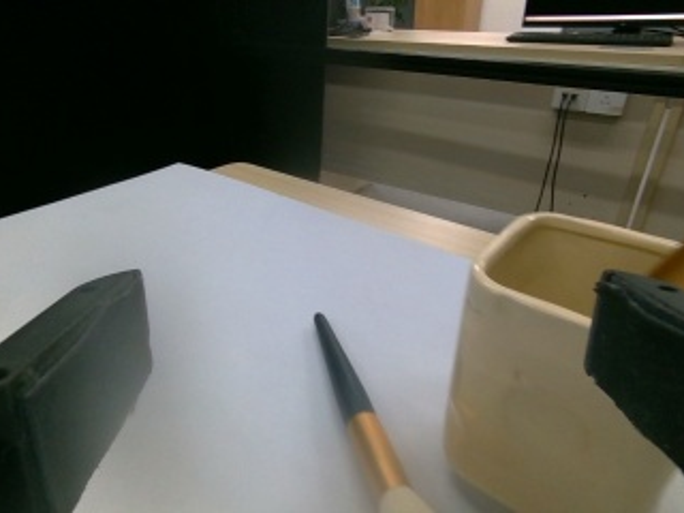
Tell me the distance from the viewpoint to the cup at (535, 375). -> 16 cm
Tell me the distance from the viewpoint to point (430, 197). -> 164 cm
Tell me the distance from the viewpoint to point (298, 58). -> 129 cm
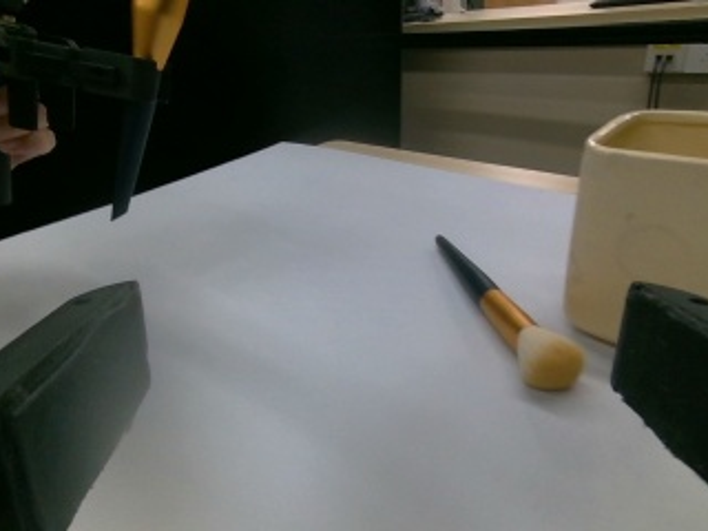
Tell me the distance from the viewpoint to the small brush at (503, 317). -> 28 cm
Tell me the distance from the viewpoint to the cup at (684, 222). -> 21 cm
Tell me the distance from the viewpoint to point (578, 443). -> 22 cm
